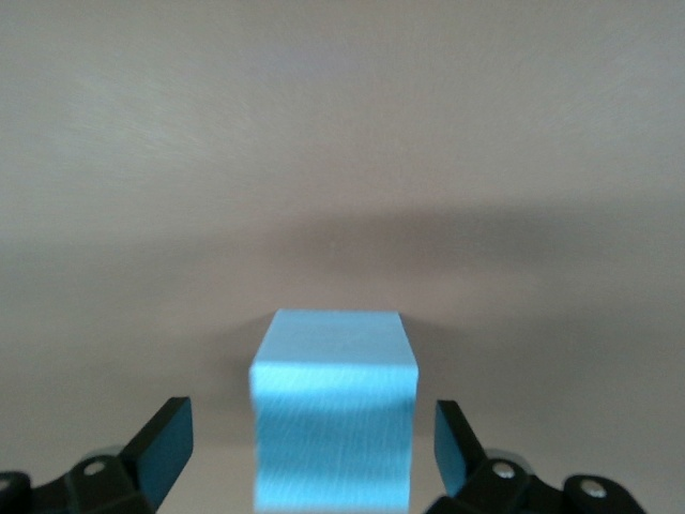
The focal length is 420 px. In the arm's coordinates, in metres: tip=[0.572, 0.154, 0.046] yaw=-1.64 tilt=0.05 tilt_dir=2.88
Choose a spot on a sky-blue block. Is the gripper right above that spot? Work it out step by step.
Sky-blue block: pixel (334, 374)
Where the gripper would land: (317, 409)
Offset right in the image ≈ 0.007 m
Offset up in the image ≈ 0.022 m
Image right, in the arm's axes = (cos(yaw), sin(yaw)) = (cos(-1.64), sin(-1.64)) = (-0.069, -0.998)
Image up, in the arm's axes = (-sin(yaw), cos(yaw)) = (0.998, -0.069)
Move = offset right · image right + offset up · image up = 0.007 · (-0.069, -0.998) + 0.022 · (0.998, -0.069) = (0.021, -0.009) m
New position = tip + move = (0.572, 0.154) + (0.021, -0.009) = (0.593, 0.145) m
Distance to move = √(0.021² + (-0.009)²) = 0.023 m
Lined up (within 0.02 m)? 0.023 ≥ 0.02, so no
